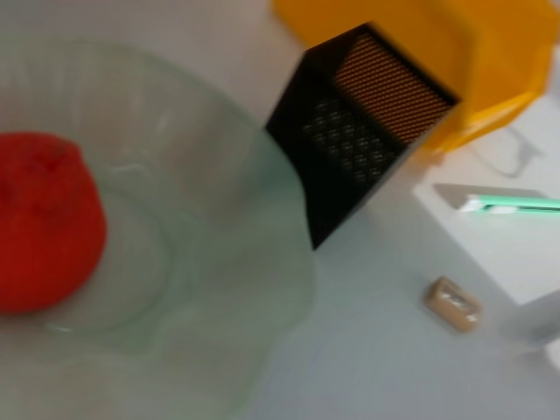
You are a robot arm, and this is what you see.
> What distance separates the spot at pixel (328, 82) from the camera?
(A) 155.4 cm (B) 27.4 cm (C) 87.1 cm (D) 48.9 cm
B
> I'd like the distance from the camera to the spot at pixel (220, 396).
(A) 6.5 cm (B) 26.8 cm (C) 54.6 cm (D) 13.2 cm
B
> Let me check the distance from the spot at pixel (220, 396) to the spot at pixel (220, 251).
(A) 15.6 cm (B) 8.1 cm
B
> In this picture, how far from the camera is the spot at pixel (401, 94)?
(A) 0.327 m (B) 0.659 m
A
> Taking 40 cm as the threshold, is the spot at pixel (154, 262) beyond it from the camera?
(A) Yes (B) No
B
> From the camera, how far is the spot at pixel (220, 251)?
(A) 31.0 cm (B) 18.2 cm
A
